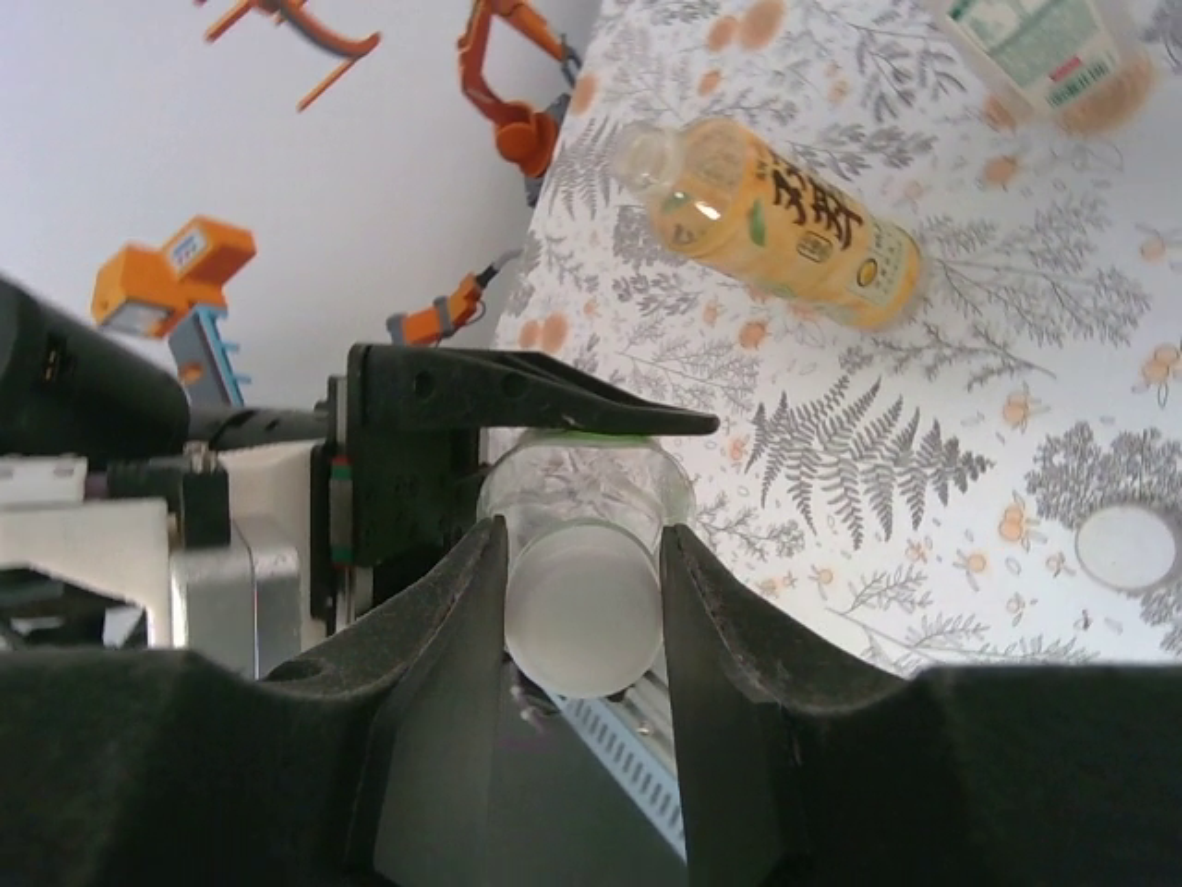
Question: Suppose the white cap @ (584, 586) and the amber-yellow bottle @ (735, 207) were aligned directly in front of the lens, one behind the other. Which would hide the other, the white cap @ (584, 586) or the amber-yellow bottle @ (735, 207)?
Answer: The white cap

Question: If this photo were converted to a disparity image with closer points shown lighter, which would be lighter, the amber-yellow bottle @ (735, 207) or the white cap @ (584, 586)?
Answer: The white cap

